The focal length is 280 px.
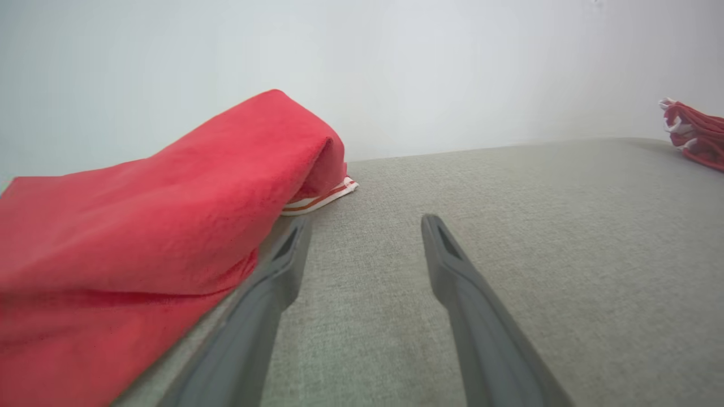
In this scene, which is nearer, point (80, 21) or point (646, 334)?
point (646, 334)

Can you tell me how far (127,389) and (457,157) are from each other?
0.339m

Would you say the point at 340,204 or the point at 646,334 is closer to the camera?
the point at 646,334

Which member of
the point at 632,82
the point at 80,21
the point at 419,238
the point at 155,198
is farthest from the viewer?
the point at 632,82

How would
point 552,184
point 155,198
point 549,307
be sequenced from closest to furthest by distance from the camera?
point 155,198, point 549,307, point 552,184

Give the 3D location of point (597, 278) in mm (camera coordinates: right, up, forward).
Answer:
(138, -37, 156)

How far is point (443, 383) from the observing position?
0.111 m

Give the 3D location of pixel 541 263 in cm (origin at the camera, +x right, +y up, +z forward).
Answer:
(11.0, -2.9, 16.6)

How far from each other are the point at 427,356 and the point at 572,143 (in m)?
0.415

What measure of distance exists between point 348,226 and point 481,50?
0.444 meters

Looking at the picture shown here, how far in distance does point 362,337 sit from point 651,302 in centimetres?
16.0

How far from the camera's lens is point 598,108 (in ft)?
1.886

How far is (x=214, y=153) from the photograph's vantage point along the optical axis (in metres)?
0.150

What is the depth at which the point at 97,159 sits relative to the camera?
40.4cm

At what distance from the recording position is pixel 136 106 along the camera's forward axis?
38.3 centimetres

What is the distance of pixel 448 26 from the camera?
42.7cm

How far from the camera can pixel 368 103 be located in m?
0.459

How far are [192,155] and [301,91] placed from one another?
319 millimetres

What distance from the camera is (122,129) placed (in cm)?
39.3

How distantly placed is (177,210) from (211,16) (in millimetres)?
382

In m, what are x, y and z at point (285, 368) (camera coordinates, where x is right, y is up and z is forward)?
(-0.032, -0.065, 0.115)

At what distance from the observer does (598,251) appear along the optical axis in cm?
17.5

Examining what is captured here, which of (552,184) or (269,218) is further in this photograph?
(552,184)
